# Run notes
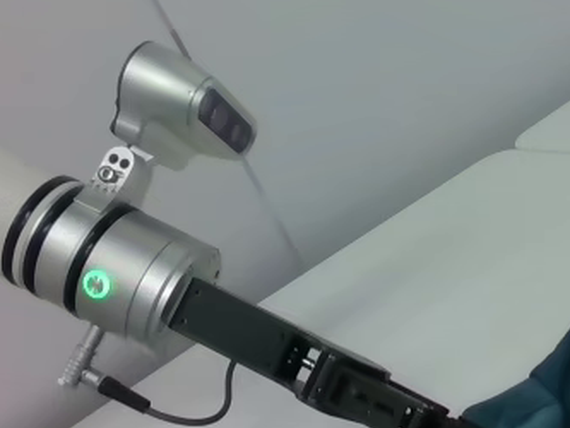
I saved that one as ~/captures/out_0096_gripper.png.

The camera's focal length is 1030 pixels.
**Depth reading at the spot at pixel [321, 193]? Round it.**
The scene depth at the spot at pixel [321, 193] is 37 in.

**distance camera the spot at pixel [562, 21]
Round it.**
The z-distance from the camera to the spot at pixel [562, 21] is 39 in.

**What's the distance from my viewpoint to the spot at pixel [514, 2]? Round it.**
The spot at pixel [514, 2] appears at a camera distance of 38 in.

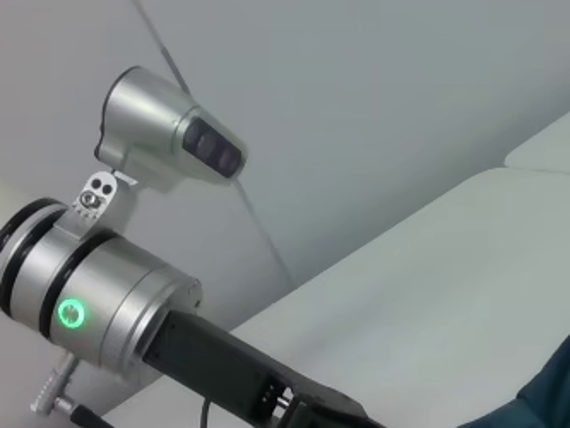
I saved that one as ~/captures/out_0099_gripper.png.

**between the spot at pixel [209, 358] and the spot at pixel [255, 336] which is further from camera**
Measured from the camera, the farther of the spot at pixel [209, 358] and the spot at pixel [255, 336] is the spot at pixel [255, 336].

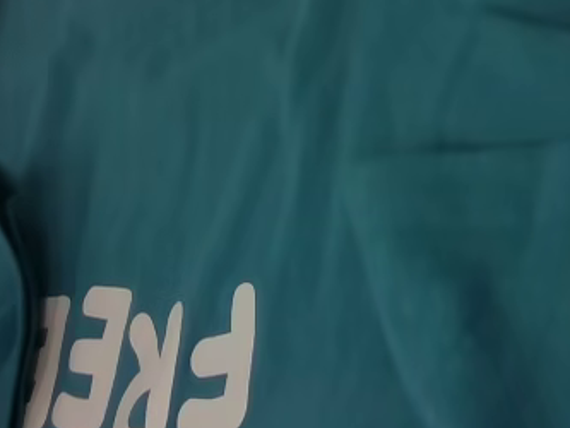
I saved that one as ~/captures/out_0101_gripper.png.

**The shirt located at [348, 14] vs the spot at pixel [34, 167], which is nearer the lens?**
Between the shirt located at [348, 14] and the spot at pixel [34, 167], the one that comes first in depth is the shirt located at [348, 14].

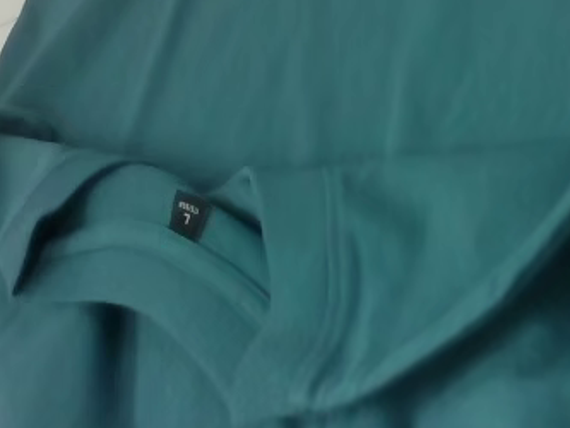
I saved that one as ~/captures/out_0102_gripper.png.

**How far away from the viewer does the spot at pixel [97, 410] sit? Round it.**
From the viewpoint of this photo, the spot at pixel [97, 410] is 16 in away.

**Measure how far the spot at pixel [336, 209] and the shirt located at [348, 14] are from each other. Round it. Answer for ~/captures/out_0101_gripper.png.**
A straight line from the spot at pixel [336, 209] to the shirt located at [348, 14] would be 3 in long.

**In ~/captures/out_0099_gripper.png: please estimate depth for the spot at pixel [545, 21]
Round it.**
The distance between the lens and the spot at pixel [545, 21] is 39 in.

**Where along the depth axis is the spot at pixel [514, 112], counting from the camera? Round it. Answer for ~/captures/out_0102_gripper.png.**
In camera coordinates, the spot at pixel [514, 112] has a depth of 12 in.

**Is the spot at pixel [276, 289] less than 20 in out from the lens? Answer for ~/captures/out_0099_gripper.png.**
no

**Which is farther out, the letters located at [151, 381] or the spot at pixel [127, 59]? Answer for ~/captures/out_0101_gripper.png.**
As for the letters located at [151, 381] and the spot at pixel [127, 59], the farther away is the spot at pixel [127, 59].

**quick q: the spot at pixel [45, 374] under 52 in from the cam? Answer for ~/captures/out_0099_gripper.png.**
yes

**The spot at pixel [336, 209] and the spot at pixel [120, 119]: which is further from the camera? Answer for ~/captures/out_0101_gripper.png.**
Of the two, the spot at pixel [336, 209] and the spot at pixel [120, 119], the farther is the spot at pixel [120, 119].

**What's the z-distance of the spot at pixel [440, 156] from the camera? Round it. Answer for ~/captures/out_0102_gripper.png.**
The distance between the lens and the spot at pixel [440, 156] is 12 in.

